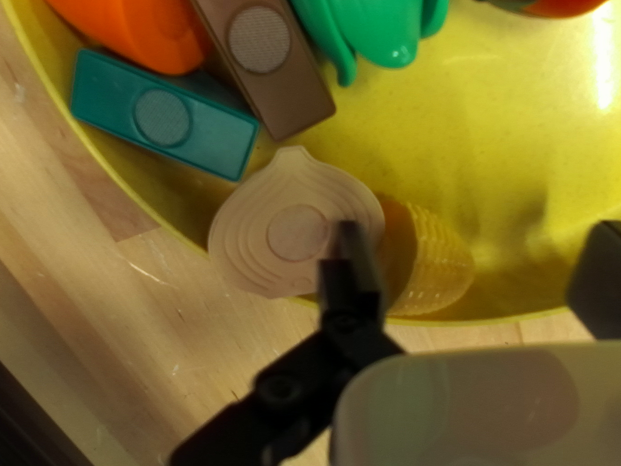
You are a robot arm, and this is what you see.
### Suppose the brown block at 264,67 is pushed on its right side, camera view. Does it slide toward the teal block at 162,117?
yes

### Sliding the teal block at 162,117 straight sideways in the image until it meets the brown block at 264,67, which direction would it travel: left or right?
right

